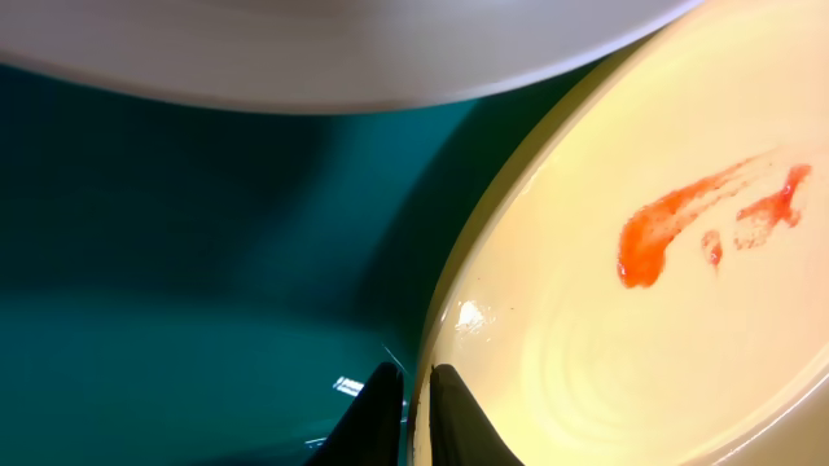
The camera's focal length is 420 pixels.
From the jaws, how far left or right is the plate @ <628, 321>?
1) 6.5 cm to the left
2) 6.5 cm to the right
2)
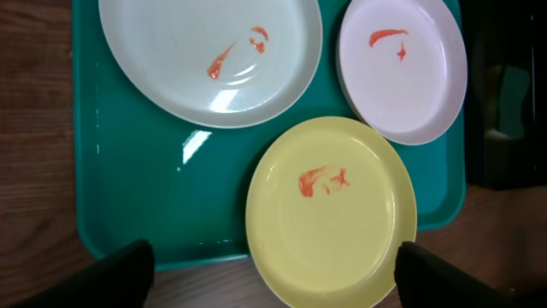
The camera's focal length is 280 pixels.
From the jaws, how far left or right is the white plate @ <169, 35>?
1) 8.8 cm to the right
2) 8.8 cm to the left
2)
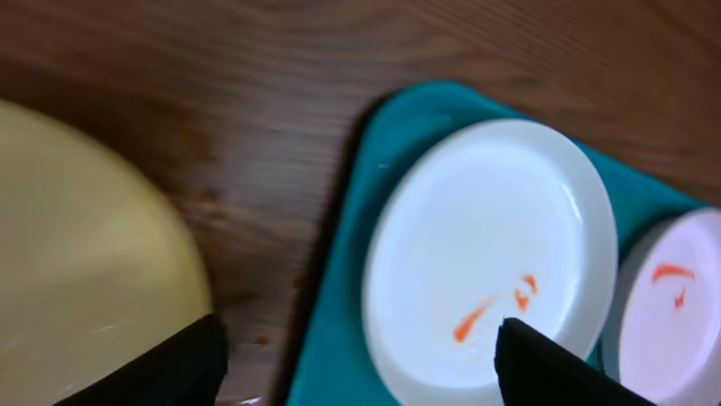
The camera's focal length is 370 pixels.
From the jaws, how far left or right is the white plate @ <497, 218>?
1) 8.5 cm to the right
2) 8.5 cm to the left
1)
